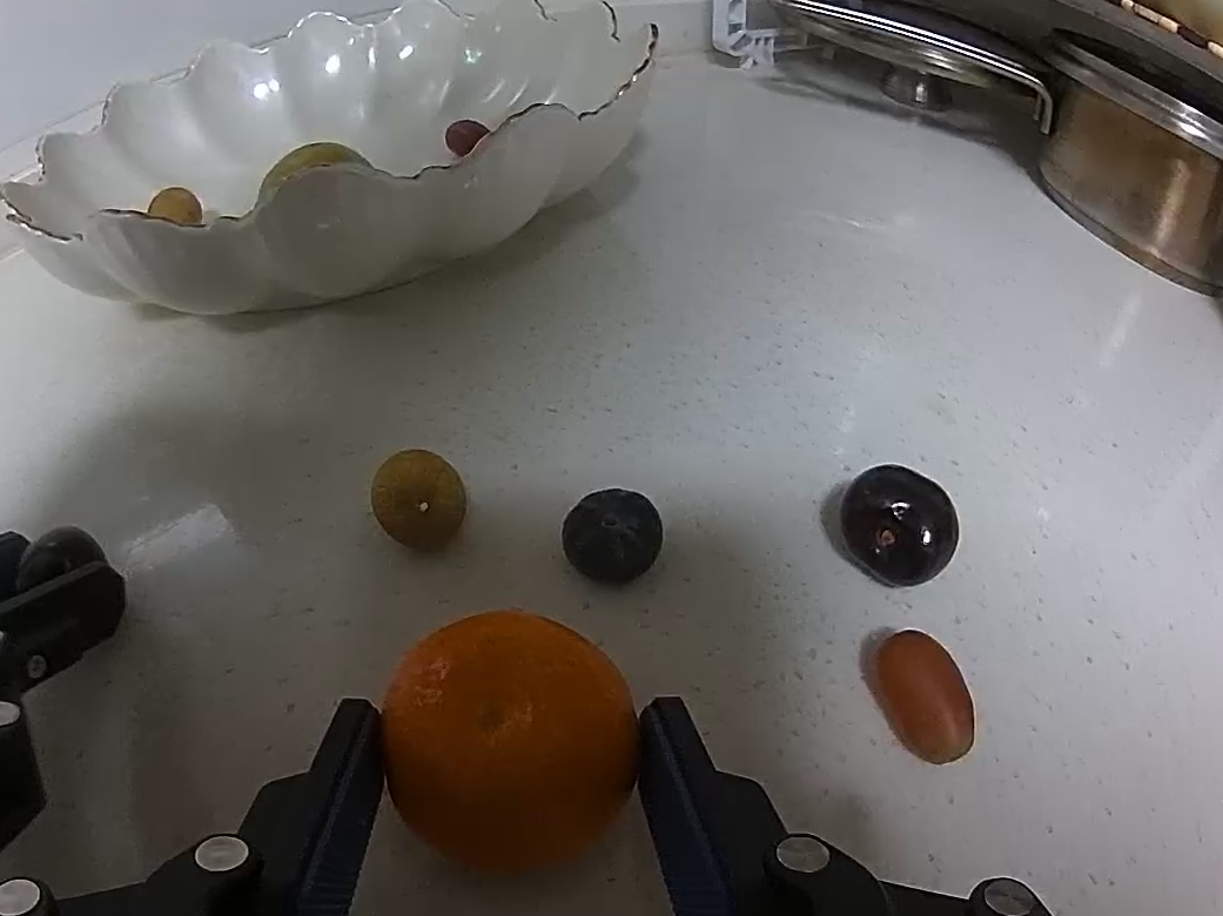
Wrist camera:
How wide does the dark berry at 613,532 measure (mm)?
22
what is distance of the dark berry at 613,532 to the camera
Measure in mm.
158
